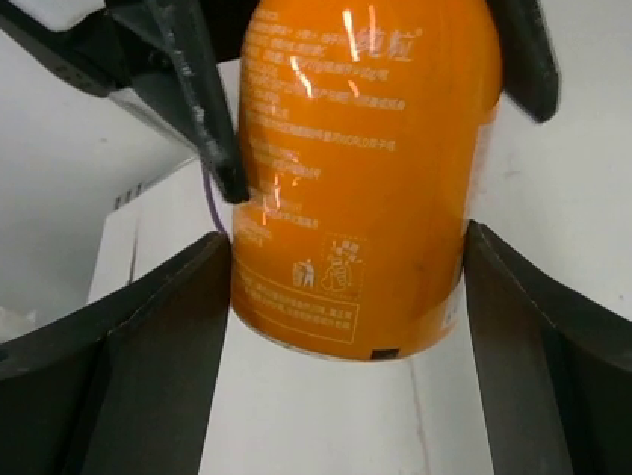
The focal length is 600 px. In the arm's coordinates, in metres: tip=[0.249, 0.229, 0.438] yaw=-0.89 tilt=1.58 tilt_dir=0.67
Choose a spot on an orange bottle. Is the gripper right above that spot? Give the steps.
Orange bottle: at (371, 56)
Where the gripper would land: (347, 240)
Gap right in the picture ≈ 0.032 m
Gap up in the picture ≈ 0.009 m
Picture right, in the arm's axes = (cos(yaw), sin(yaw)) = (cos(-0.89), sin(-0.89)) = (0.629, -0.777)
Picture up, in the arm's axes = (-sin(yaw), cos(yaw)) = (0.777, 0.629)
Move = gap right × picture right + gap up × picture up = 0.032 × (0.629, -0.777) + 0.009 × (0.777, 0.629) = (0.027, -0.019) m
Goal = tip + move = (0.249, 0.229) + (0.027, -0.019) = (0.276, 0.210) m
Length of the move = √(0.027² + (-0.019)²) = 0.033 m
Lined up (within 0.02 m)? 0.033 ≥ 0.02, so no
